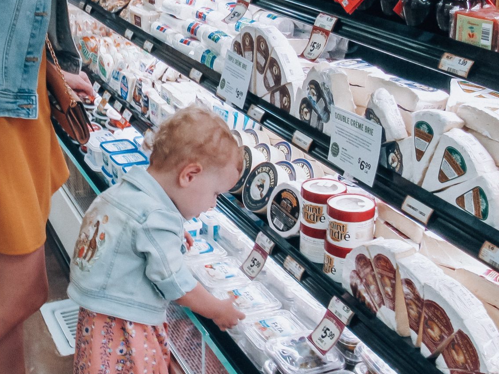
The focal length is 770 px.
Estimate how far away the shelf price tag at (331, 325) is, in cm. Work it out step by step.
Opposite edges: (344, 303), (315, 348)
True size ≈ 12.2 cm
Apparent size = √((344 − 315)² + (348 − 303)²) = 54 px
Distance from the camera = focal length × true size ÷ apparent size = 770 × 12.2 ÷ 54 = 174.0 cm
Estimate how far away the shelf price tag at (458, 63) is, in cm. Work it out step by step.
Opposite edges: (440, 59), (469, 70)
True size ≈ 5.9 cm
Apparent size = √((469 − 440)² + (70 − 59)²) = 31 px
Distance from the camera = focal length × true size ÷ apparent size = 770 × 5.9 ÷ 31 = 146.5 cm
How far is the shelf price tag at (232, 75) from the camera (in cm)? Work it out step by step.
Opposite edges: (241, 56), (229, 103)
True size ≈ 13.4 cm
Apparent size = √((241 − 229)² + (103 − 56)²) = 49 px
Distance from the camera = focal length × true size ÷ apparent size = 770 × 13.4 ÷ 49 = 210.6 cm
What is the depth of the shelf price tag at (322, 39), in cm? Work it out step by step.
Opposite edges: (328, 14), (309, 60)
True size ≈ 11.9 cm
Apparent size = √((328 − 309)² + (60 − 14)²) = 50 px
Distance from the camera = focal length × true size ÷ apparent size = 770 × 11.9 ÷ 50 = 183.3 cm
